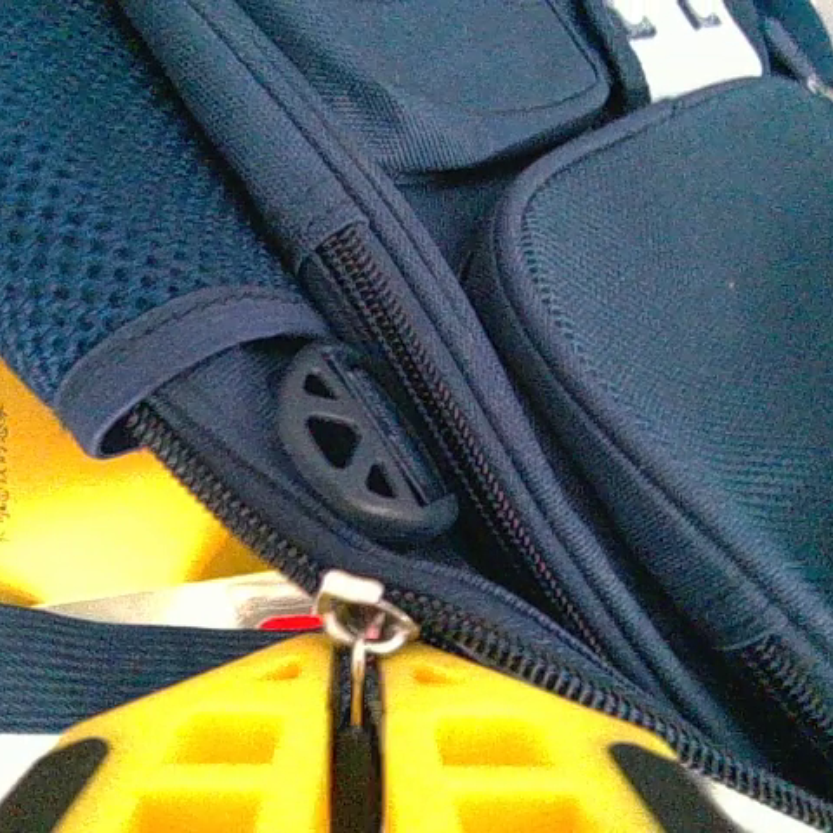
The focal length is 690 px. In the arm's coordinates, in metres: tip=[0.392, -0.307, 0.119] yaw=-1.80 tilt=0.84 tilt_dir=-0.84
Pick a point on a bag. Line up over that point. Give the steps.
Bag: at (377, 304)
Where the gripper would land: (162, 620)
Gap right in the image ≈ -0.001 m
Gap up in the image ≈ 0.051 m
Image right, in the arm's axes = (cos(yaw), sin(yaw)) = (cos(-1.80), sin(-1.80)) = (-0.227, -0.974)
Image up, in the arm's axes = (-sin(yaw), cos(yaw)) = (0.974, -0.227)
Move = gap right · image right + gap up · image up = -0.001 · (-0.227, -0.974) + 0.051 · (0.974, -0.227) = (0.050, -0.011) m
Target = tip + move = (0.392, -0.307) + (0.050, -0.011) = (0.442, -0.318) m
Distance to move = √(0.050² + (-0.011)²) = 0.051 m
Lined up to begin with (within 0.02 m)? 0.051 ≥ 0.02, so no
